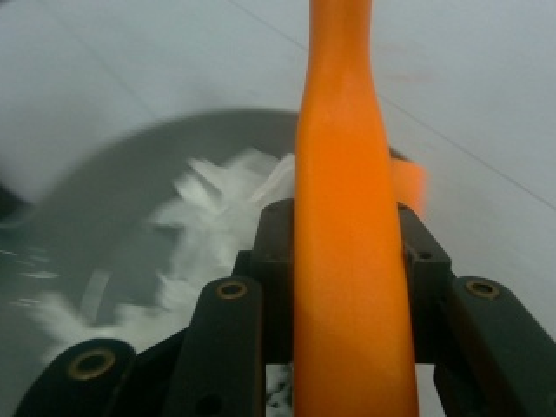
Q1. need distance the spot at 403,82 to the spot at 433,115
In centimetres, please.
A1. Around 2.7 centimetres.

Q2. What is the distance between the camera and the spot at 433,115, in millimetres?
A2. I'd estimate 186 millimetres.

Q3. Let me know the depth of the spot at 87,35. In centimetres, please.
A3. Looks like 28.0 centimetres.

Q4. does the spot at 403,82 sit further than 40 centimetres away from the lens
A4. no

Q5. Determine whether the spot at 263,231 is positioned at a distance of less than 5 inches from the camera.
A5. yes

